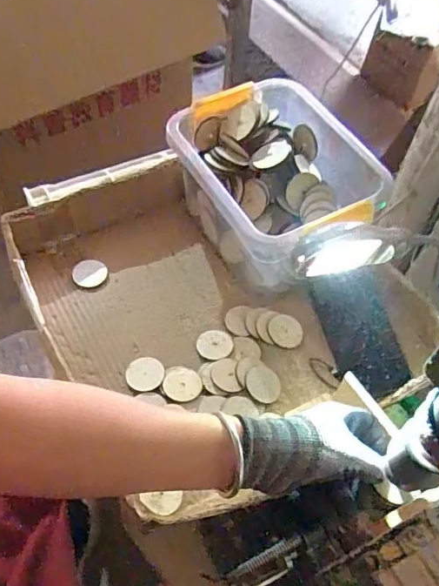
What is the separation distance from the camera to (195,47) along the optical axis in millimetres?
1299

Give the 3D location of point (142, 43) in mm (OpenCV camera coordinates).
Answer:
(-182, -538, 1250)

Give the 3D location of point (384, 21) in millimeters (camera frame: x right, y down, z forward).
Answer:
(534, -849, 1884)

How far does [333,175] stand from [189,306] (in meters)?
0.240

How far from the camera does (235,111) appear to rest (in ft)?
2.181

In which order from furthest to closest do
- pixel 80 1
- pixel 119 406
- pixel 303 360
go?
pixel 80 1
pixel 303 360
pixel 119 406

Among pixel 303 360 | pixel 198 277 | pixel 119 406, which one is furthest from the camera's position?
pixel 198 277

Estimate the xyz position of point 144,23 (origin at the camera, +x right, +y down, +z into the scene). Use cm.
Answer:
(-17.3, -57.1, 123.5)

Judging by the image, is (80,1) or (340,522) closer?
(340,522)

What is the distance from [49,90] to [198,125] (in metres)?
0.762

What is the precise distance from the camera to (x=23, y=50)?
119.2cm

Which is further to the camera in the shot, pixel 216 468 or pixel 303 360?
pixel 303 360

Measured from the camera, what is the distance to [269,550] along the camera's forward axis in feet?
1.354

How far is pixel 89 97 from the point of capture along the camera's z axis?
129.4 cm

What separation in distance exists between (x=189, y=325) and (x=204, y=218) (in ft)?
0.485

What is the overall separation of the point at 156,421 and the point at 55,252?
0.396m

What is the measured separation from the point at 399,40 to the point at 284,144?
1452mm

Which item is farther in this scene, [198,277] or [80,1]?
[80,1]

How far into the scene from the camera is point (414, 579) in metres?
0.441

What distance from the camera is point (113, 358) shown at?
56.1 cm

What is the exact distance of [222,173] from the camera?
63.5 cm

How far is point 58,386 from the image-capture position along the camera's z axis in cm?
32.4

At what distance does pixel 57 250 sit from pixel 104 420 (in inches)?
15.58
